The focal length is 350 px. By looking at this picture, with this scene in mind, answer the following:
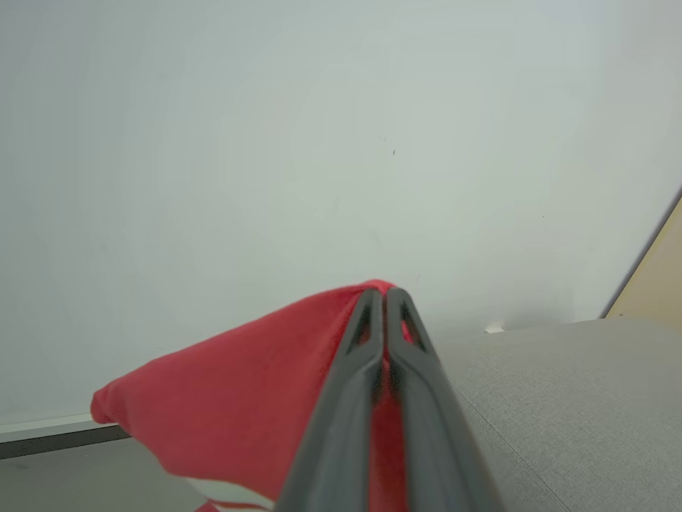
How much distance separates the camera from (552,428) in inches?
17.61

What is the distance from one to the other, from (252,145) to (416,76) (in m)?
0.298

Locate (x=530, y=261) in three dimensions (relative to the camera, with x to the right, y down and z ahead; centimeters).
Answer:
(58.0, 1.7, 102.1)

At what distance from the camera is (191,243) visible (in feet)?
1.821

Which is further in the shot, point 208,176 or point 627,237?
point 627,237

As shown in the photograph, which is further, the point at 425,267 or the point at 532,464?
the point at 425,267

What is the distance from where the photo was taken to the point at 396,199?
2.268 feet

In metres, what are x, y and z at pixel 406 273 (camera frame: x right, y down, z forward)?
(0.153, 0.040, 0.799)

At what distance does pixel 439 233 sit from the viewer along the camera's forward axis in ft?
2.593

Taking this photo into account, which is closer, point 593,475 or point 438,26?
point 593,475

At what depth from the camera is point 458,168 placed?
2.375 feet

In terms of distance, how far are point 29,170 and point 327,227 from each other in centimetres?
40.5

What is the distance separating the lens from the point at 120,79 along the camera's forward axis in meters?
0.433

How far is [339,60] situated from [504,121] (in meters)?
0.395

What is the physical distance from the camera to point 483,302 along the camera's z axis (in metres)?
1.008

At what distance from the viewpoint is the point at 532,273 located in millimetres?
1053

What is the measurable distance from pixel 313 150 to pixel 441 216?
0.337 meters
